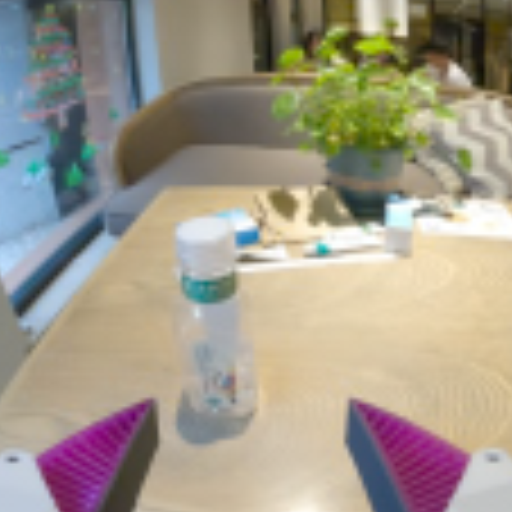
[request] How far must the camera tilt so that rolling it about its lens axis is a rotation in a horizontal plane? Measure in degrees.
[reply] 59 deg
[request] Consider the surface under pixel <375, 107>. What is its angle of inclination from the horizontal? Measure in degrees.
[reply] 62 deg
